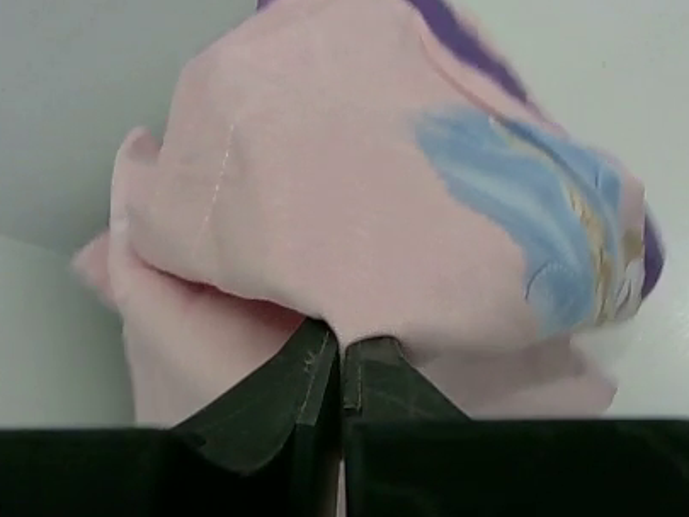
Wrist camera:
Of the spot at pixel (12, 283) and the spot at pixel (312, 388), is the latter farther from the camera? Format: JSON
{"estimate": false}
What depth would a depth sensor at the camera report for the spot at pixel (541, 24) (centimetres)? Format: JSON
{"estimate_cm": 60.2}
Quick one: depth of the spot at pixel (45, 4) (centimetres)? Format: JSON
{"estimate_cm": 56.1}
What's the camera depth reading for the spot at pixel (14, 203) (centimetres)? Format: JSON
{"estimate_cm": 73.0}
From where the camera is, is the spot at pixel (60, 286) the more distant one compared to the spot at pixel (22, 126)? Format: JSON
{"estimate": true}
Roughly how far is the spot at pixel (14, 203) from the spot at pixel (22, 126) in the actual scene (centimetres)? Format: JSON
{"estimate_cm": 11.2}
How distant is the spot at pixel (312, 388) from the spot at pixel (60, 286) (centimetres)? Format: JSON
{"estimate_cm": 79.7}
